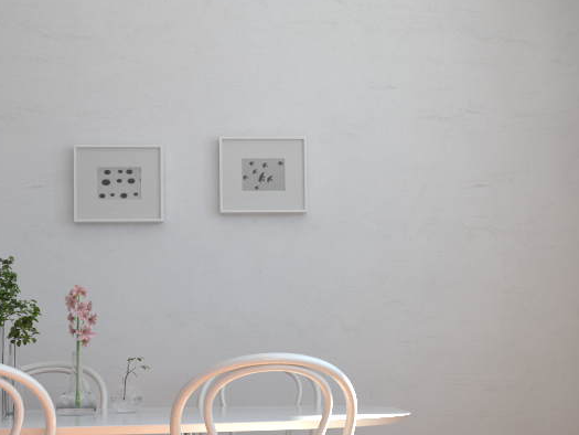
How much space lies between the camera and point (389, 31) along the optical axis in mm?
3679

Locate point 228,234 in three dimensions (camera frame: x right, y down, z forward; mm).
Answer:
(-218, 63, 3540)

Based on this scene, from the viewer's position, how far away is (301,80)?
11.9 ft

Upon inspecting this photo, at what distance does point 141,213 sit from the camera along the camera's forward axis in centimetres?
349

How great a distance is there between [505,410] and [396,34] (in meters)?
1.44

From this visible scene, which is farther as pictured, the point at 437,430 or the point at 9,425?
the point at 437,430

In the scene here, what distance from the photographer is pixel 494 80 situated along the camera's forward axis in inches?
144

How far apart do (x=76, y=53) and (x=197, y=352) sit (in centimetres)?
116

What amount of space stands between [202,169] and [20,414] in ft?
5.62

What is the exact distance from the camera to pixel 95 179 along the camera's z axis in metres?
3.50

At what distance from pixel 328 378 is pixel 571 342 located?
0.91 meters

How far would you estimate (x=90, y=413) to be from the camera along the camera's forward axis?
2.55 m

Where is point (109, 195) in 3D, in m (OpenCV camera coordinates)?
(-0.63, -0.07, 3.50)

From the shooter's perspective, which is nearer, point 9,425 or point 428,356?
point 9,425

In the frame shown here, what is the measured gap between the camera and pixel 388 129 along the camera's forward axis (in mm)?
3624

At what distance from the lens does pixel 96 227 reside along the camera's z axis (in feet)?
11.6

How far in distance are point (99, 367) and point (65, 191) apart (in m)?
0.64

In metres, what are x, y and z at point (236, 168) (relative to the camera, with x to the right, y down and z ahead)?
(-0.19, -0.17, 3.53)

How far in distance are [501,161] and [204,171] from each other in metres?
1.09

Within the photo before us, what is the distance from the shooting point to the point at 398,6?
12.1ft

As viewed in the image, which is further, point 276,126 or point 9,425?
point 276,126
